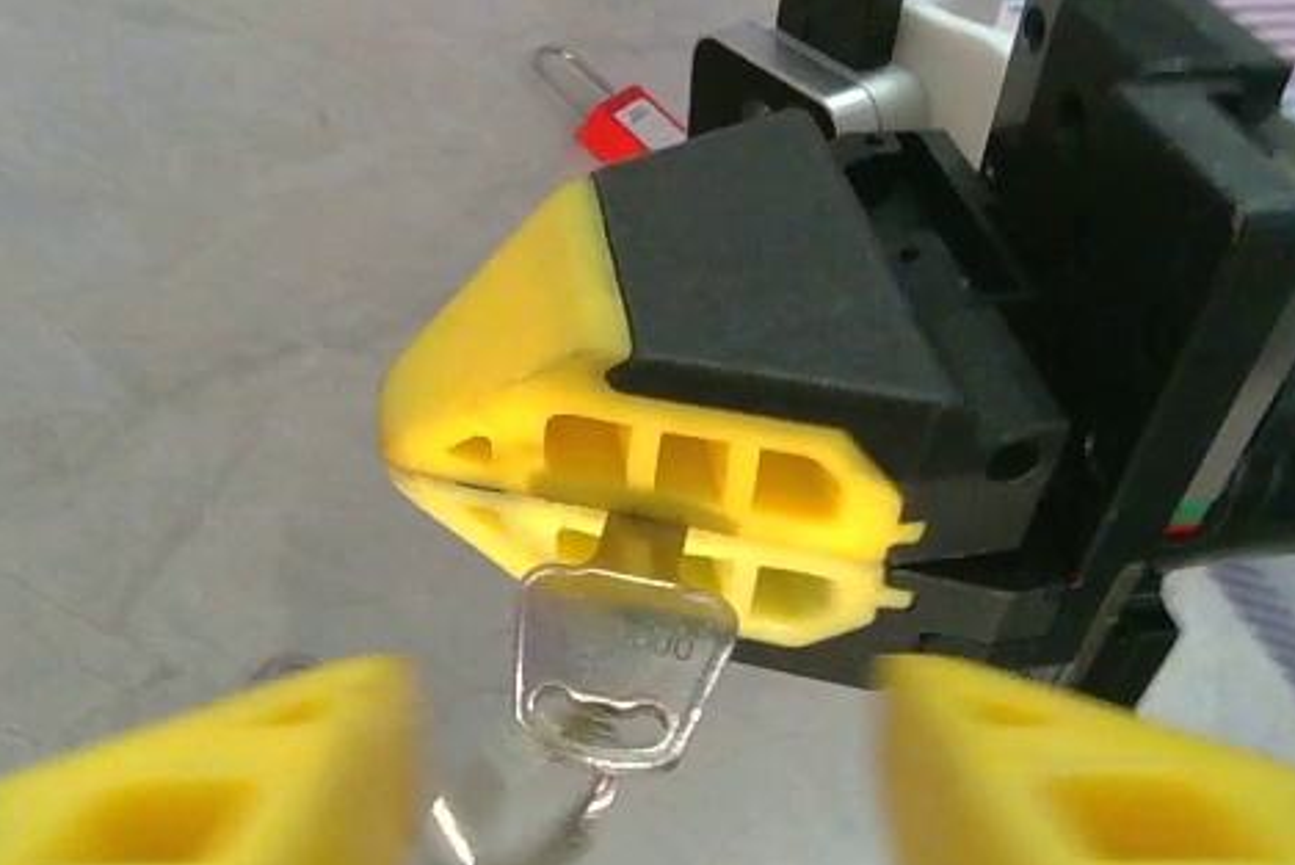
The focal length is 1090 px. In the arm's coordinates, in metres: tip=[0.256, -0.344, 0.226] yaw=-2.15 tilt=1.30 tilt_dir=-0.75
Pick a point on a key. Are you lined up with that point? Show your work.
Key: at (622, 672)
Going straight down, the gripper lands: below the picture
Error right in the picture ~ 0.013 m
Error up in the picture ~ 0.020 m
Picture right, in the arm's axes = (cos(yaw), sin(yaw)) = (cos(-2.15), sin(-2.15)) = (-0.547, -0.837)
Picture up, in the arm's axes = (-sin(yaw), cos(yaw)) = (0.837, -0.547)
Move = error right * picture right + error up * picture up = 0.013 * (-0.547, -0.837) + 0.020 * (0.837, -0.547) = (0.010, -0.022) m
Goal = tip + move = (0.256, -0.344) + (0.010, -0.022) = (0.266, -0.366) m
Distance to move = sqrt(0.010**2 + (-0.022)**2) = 0.024 m
Lined up (within 0.02 m)? 0.024 >= 0.02, so no
